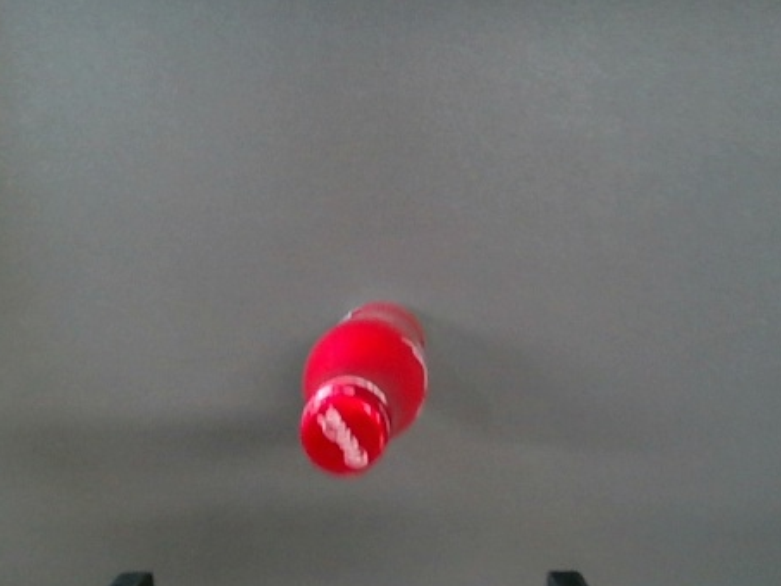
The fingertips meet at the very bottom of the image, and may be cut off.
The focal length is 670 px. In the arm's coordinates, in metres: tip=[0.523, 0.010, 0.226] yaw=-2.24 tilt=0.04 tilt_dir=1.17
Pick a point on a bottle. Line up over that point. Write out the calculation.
Bottle: at (364, 381)
Where the gripper would land: (387, 393)
Offset right in the picture ≈ 0.001 m
Offset up in the picture ≈ 0.036 m
Picture right, in the arm's axes = (cos(yaw), sin(yaw)) = (cos(-2.24), sin(-2.24)) = (-0.620, -0.784)
Picture up, in the arm's axes = (-sin(yaw), cos(yaw)) = (0.784, -0.620)
Move = offset right · picture right + offset up · picture up = 0.001 · (-0.620, -0.784) + 0.036 · (0.784, -0.620) = (0.028, -0.023) m
Goal = tip + move = (0.523, 0.010) + (0.028, -0.023) = (0.551, -0.013) m
Distance to move = √(0.028² + (-0.023)²) = 0.036 m
Lined up to begin with (within 0.02 m)? 0.036 ≥ 0.02, so no
